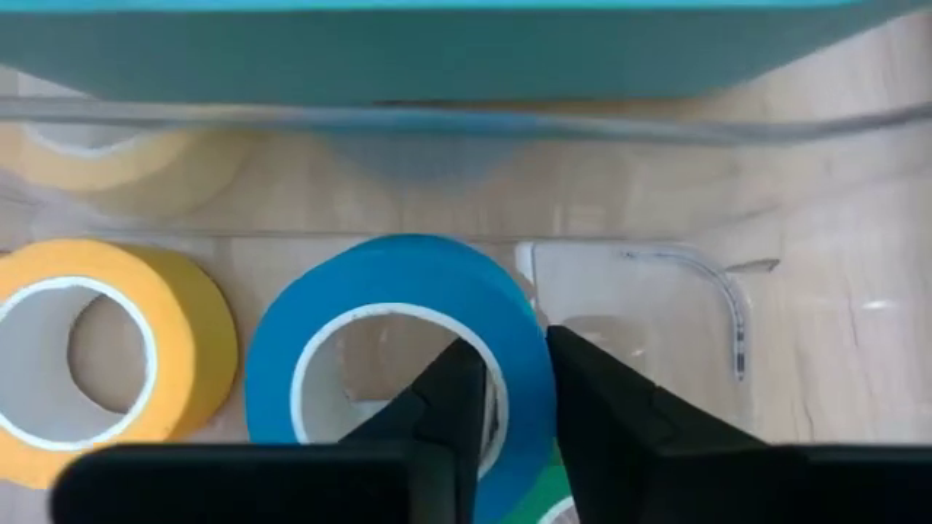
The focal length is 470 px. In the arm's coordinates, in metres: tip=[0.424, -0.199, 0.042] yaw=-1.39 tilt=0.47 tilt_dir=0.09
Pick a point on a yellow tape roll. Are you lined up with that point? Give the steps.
Yellow tape roll: at (150, 175)
Going straight down, the gripper lands at: (513, 343)
Offset right in the image ≈ -0.109 m
Offset up in the image ≈ 0.049 m
Image right, in the arm's axes = (cos(yaw), sin(yaw)) = (cos(-1.39), sin(-1.39)) = (0.180, -0.984)
Image up, in the arm's axes = (-sin(yaw), cos(yaw)) = (0.984, 0.180)
Move = offset right × image right + offset up × image up = -0.109 × (0.180, -0.984) + 0.049 × (0.984, 0.180) = (0.029, 0.116) m
Target = tip + move = (0.424, -0.199) + (0.029, 0.116) = (0.453, -0.083) m
Length of the move = √(0.029² + 0.116²) = 0.120 m
Lined up (within 0.02 m)? 0.120 ≥ 0.02, so no
